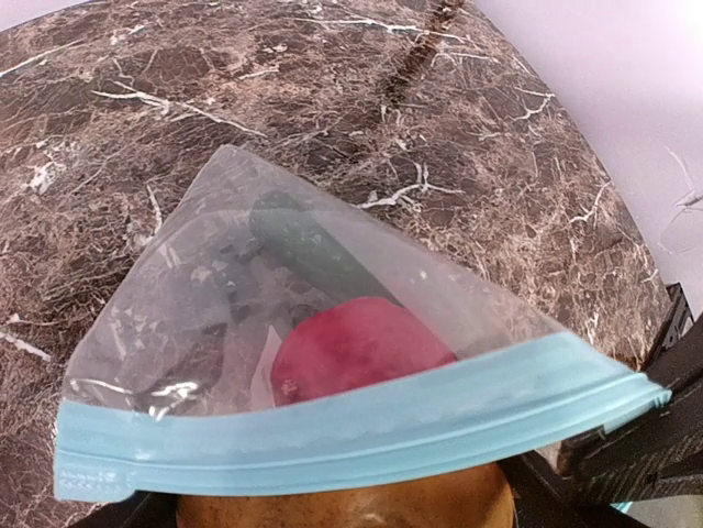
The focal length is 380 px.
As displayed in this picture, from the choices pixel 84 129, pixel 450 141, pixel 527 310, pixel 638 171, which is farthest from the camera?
pixel 638 171

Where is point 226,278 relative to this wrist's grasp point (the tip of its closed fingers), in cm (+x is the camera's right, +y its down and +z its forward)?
(-7.9, -4.5, 15.1)

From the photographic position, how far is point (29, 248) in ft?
0.681

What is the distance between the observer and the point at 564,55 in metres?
0.532

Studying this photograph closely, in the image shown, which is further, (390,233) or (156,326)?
(390,233)

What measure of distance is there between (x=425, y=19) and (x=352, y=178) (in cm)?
34.8

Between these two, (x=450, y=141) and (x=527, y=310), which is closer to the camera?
(x=527, y=310)

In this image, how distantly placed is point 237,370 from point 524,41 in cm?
74.6

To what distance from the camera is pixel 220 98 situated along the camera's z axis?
0.302 meters

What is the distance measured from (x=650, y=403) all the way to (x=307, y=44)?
1.385 feet

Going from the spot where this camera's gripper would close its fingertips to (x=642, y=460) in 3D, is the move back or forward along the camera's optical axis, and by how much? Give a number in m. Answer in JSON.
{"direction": "back", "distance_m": 0.050}

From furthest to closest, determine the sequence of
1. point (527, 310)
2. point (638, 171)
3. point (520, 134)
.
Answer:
point (638, 171) → point (520, 134) → point (527, 310)

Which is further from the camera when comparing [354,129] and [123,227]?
[354,129]

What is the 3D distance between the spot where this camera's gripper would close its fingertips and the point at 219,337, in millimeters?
160

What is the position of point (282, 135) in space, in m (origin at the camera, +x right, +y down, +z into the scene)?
(-0.051, -0.111, 0.309)

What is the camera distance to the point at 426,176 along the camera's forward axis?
347mm

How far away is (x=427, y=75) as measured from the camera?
409mm

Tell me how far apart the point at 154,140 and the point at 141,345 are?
163 millimetres

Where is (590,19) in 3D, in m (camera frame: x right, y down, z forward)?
(0.432, -0.427, 0.457)

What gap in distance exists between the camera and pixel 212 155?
0.921ft

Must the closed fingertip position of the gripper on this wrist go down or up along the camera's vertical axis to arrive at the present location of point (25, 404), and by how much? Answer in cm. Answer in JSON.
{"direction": "down", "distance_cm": 3.7}

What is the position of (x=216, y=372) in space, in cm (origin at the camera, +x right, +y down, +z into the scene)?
(-7.9, 6.7, 22.3)

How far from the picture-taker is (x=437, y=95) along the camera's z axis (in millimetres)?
401

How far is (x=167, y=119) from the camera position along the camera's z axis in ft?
0.911

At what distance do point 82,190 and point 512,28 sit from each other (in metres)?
0.762

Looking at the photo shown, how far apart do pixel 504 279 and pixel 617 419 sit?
307mm

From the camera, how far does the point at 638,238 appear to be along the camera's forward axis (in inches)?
18.80
